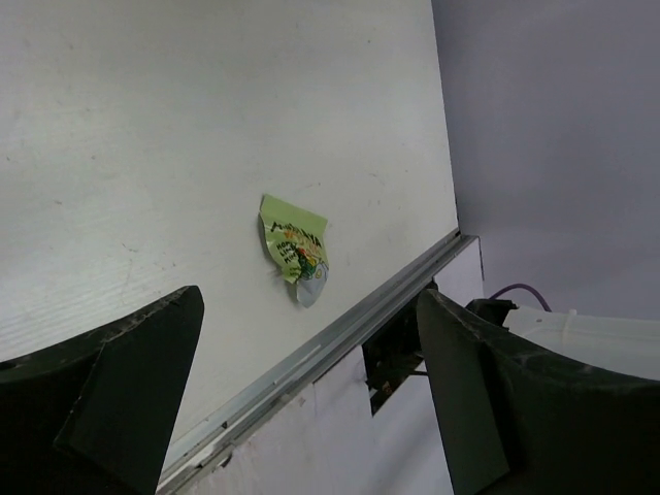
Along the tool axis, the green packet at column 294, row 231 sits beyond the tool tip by 0.18 metres.
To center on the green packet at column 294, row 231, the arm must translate left.
